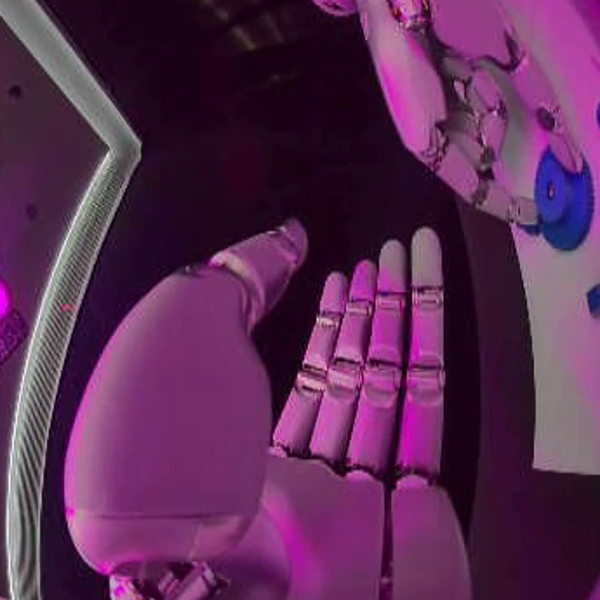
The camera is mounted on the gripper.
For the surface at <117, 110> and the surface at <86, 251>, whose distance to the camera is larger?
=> the surface at <117, 110>
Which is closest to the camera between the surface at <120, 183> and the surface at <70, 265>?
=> the surface at <70, 265>
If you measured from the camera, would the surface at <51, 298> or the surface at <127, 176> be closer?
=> the surface at <51, 298>
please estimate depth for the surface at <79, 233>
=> 985 millimeters
